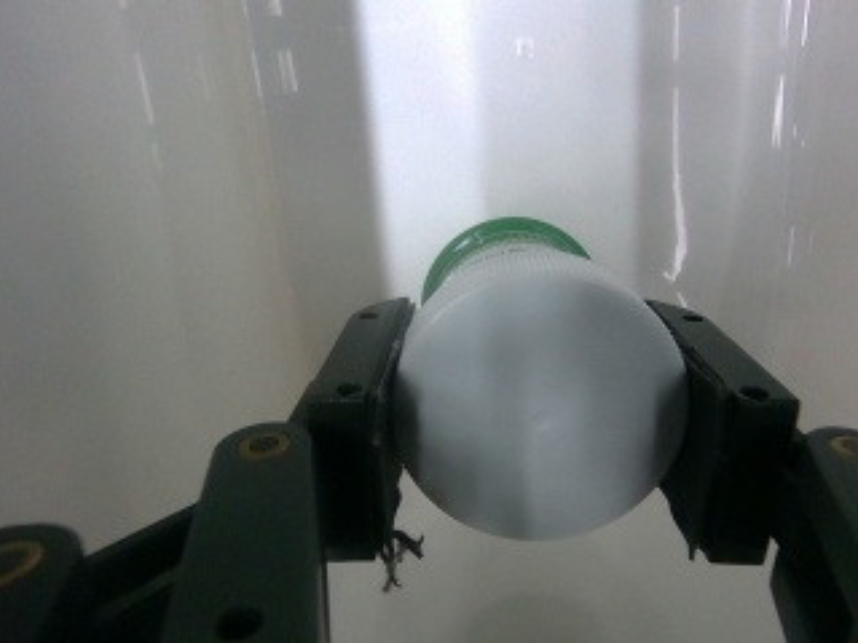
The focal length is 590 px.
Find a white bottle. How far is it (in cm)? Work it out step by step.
Position in the image: (529, 443)
Edge pixels: (405, 339), (683, 436)
Size in the image = sqrt((683 - 405)**2 + (436 - 339)**2) = 294 px
True size ~ 4.2 cm
Distance = focal length * true size / size in the image = 590 * 4.2 / 294 = 8.4 cm
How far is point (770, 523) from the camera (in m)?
0.076
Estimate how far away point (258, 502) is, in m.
0.060
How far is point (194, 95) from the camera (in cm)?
16.4
